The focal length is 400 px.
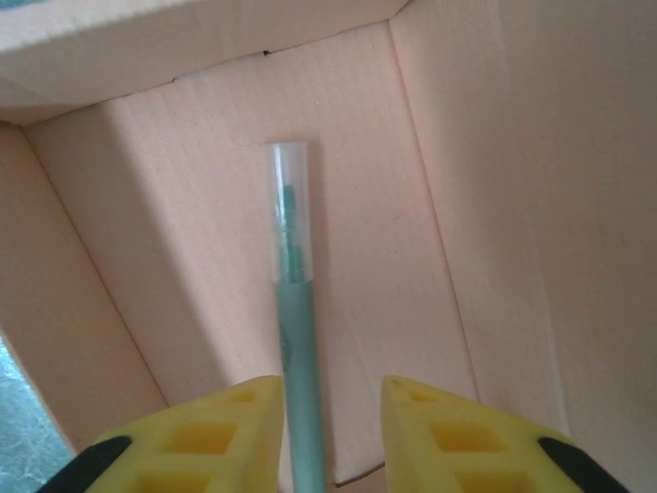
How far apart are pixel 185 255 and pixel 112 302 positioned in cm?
2.4

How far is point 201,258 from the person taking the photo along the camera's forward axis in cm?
11.5

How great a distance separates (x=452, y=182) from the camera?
117mm

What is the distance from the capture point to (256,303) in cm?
12.3

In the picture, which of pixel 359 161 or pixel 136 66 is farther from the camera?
pixel 359 161

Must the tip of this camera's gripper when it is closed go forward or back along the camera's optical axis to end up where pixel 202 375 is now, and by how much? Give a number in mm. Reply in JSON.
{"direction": "forward", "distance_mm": 30}

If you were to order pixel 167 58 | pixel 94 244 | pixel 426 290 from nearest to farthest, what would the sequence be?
pixel 167 58 → pixel 94 244 → pixel 426 290

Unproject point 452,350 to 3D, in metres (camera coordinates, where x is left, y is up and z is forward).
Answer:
(-0.044, -0.039, 0.146)

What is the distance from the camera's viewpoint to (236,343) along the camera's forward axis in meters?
0.12

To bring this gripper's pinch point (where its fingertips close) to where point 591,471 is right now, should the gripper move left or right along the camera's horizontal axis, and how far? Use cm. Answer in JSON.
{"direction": "right", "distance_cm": 3.6}

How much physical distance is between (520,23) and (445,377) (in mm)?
117

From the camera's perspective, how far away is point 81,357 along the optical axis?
91 millimetres

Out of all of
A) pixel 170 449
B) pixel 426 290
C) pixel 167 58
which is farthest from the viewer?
pixel 426 290

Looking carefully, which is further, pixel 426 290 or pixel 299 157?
pixel 426 290

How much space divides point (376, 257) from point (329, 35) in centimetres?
6.6

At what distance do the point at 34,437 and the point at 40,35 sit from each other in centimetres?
10.8

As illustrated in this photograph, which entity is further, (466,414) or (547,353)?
(547,353)

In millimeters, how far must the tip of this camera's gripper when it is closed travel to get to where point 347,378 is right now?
45

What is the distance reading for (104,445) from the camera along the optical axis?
0.205ft

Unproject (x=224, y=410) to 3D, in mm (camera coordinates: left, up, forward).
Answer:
(20, -31, 73)

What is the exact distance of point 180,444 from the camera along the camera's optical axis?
0.07 meters

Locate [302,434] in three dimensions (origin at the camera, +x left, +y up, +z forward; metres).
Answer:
(0.010, -0.063, 0.131)

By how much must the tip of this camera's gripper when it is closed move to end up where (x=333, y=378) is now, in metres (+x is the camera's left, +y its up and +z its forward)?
(0.000, -0.011, 0.042)

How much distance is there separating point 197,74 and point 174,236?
1.73 inches

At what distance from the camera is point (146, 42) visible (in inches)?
2.94

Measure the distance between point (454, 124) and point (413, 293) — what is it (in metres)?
0.06

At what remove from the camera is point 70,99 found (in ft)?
0.29
